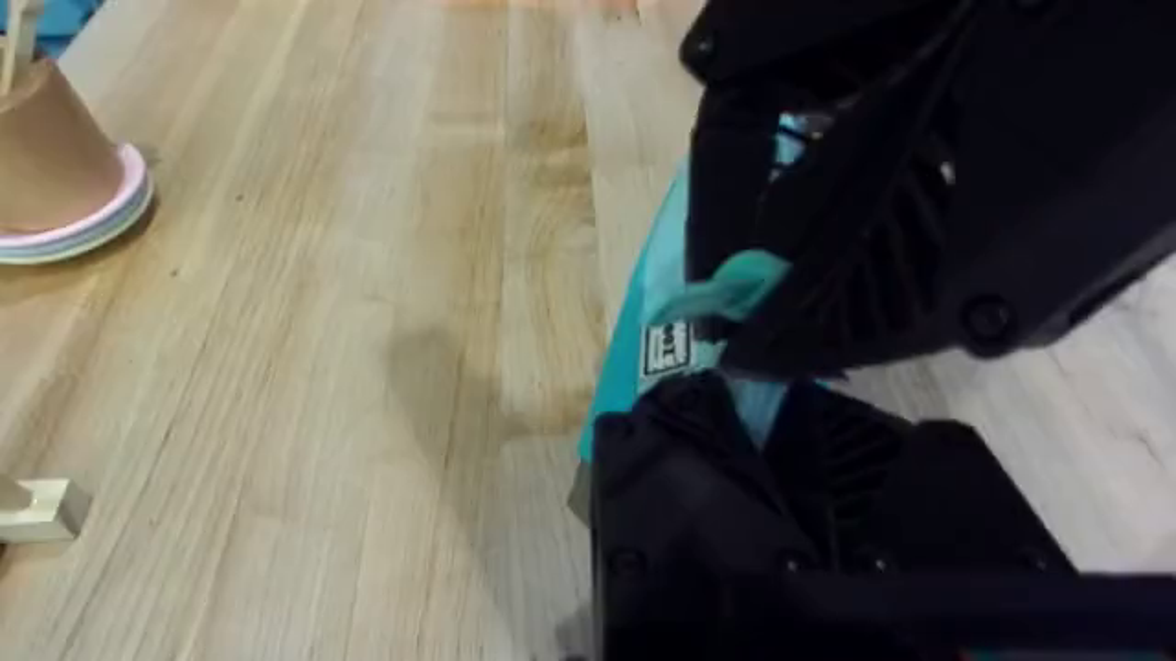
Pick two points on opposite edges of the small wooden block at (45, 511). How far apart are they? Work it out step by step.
Real span ≈ 2.0 cm
Endpoints: (45, 480), (45, 540)
Span in pixels = 540 - 480 = 60 px
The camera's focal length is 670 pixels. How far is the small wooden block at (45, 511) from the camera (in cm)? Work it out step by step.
Distance = focal length × real span / span in pixels = 670 × 2.0 / 60 = 22.3 cm
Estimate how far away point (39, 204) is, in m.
0.28
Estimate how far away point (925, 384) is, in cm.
27.9
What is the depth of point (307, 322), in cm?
28.6
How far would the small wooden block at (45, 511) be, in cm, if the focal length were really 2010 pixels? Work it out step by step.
Distance = focal length × real span / span in pixels = 2010 × 2.0 / 60 = 67.0 cm
